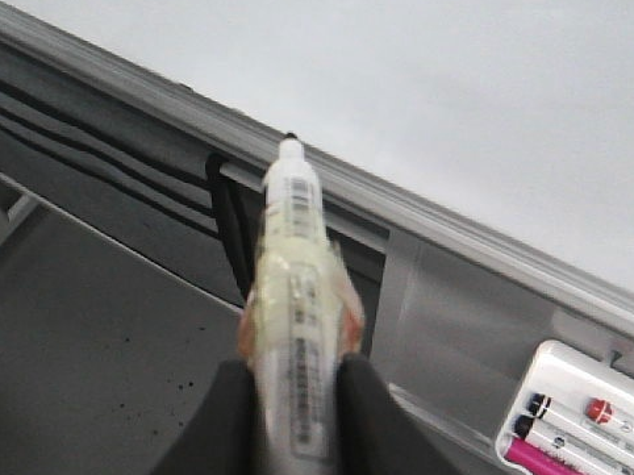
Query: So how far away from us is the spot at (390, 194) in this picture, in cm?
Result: It's roughly 31.3 cm from the lens.
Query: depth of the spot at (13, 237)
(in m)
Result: Roughly 1.213 m from the viewpoint.
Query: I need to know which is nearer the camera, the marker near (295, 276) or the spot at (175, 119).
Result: It's the marker near (295, 276).
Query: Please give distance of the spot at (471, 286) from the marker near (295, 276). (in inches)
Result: It comes to 12.0 in.
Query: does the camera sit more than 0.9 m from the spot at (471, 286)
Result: Nope.
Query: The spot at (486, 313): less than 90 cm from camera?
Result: Yep.
